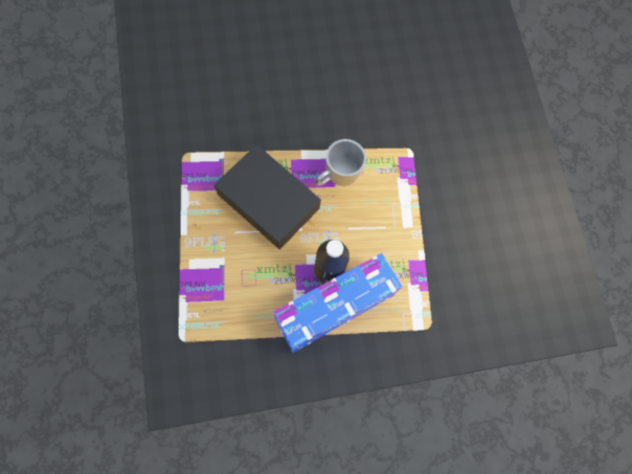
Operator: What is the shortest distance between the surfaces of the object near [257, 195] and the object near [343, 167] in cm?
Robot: about 2.5 cm
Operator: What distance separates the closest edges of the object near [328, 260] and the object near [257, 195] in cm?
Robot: about 7.8 cm
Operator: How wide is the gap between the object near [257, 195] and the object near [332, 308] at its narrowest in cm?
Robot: about 13.1 cm
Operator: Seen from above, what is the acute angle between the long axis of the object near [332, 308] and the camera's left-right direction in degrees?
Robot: about 29 degrees
